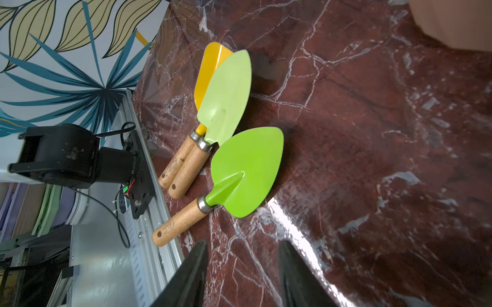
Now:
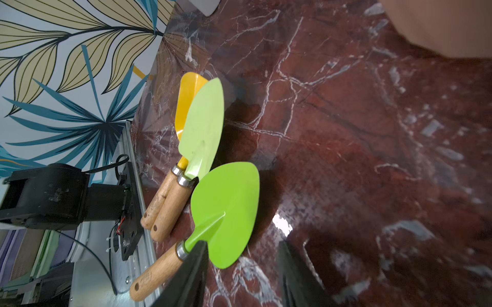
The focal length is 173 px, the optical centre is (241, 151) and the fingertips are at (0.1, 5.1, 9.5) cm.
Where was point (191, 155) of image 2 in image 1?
[210, 122]
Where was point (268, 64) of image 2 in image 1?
[292, 42]
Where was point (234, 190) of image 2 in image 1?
[258, 151]
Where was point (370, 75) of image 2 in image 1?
[386, 58]
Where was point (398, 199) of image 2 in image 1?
[398, 157]
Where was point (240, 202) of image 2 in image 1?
[262, 161]
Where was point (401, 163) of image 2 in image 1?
[403, 130]
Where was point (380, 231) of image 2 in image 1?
[380, 181]
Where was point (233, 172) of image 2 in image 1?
[258, 136]
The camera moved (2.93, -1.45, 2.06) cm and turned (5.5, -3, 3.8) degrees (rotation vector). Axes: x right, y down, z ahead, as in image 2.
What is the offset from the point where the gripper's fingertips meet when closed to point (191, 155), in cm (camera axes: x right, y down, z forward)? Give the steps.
Same point in image 1: (210, 122)
Lens distortion: small
Corrected for the turn = (210, 122) rotated by (-5.5, 3, -3.8) degrees = (218, 141)
Parallax in x = 218 - 191 = 27 px
Pixels from centre = 218 - 241 = -23 px
Depth = (focal length * move right - pixels from centre * move ahead) / parallax = (173 * 2.93 - (-23) * 2.06) / 27 = (506.89 - (-47.38)) / 27 = 554.27 / 27 = 20.5 cm
Right of the camera = (x - centre x) * depth / focal length = (191 - 241) * 20.5 / 173 = -5.9 cm
Down from the camera = (y - centre y) * depth / focal length = (155 - 151) * 20.5 / 173 = 0.5 cm
Offset = (right, down, depth) - fingertips = (-5.9, 0.5, 20.5) - (0.1, 5.1, 9.5) = (-6.0, -4.6, 11.0) cm
Between the fingers? no
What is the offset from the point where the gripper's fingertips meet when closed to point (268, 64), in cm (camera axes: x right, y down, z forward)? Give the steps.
Same point in image 1: (292, 42)
Lens distortion: small
Corrected for the turn = (292, 42) rotated by (-5.5, 3, -3.8) degrees = (292, 59)
Parallax in x = 292 - 268 = 24 px
Pixels from centre = 292 - 241 = 51 px
Depth = (focal length * move right - pixels from centre * move ahead) / parallax = (173 * 2.93 - 51 * 2.06) / 24 = (506.89 - 105.06) / 24 = 401.83 / 24 = 16.7 cm
Right of the camera ~ 2.7 cm
Down from the camera ~ -7.8 cm
Offset = (right, down, depth) - fingertips = (2.7, -7.8, 16.7) - (0.1, 5.1, 9.5) = (2.6, -12.9, 7.2) cm
Between the fingers? no
